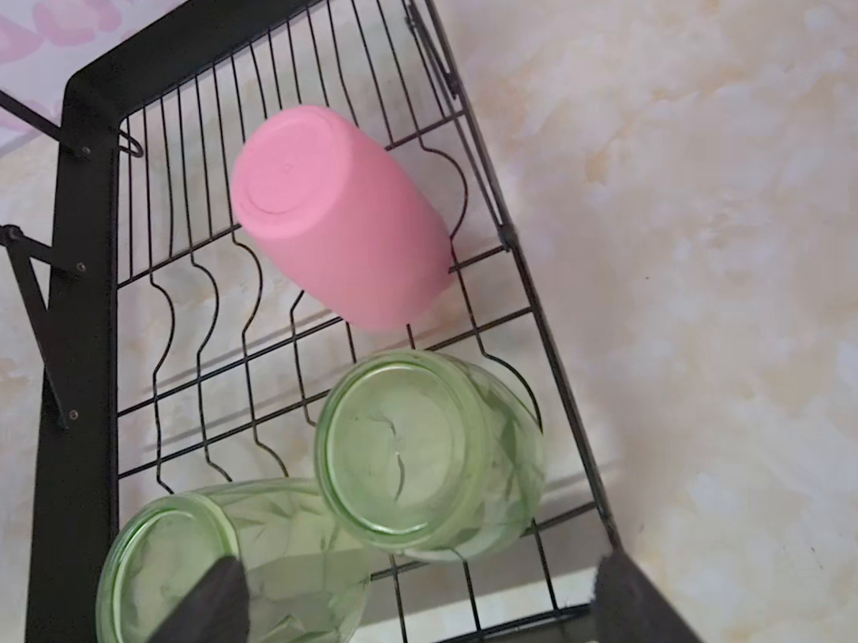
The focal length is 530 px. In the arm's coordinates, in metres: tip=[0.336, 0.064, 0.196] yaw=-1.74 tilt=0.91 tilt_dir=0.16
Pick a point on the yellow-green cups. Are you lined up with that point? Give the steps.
Yellow-green cups: pixel (424, 456)
Going straight down, the gripper lands at: (552, 535)
Error right in the picture ≈ -0.025 m
Error up in the picture ≈ 0.027 m
Picture right, in the arm's axes = (cos(yaw), sin(yaw)) = (cos(-1.74), sin(-1.74)) = (-0.168, -0.986)
Picture up, in the arm's axes = (-sin(yaw), cos(yaw)) = (0.986, -0.168)
Move = error right × picture right + error up × picture up = -0.025 × (-0.168, -0.986) + 0.027 × (0.986, -0.168) = (0.031, 0.020) m
Target = tip + move = (0.336, 0.064) + (0.031, 0.020) = (0.367, 0.084) m
Length of the move = √(0.031² + 0.020²) = 0.037 m
Lined up (within 0.02 m)? 0.037 ≥ 0.02, so no
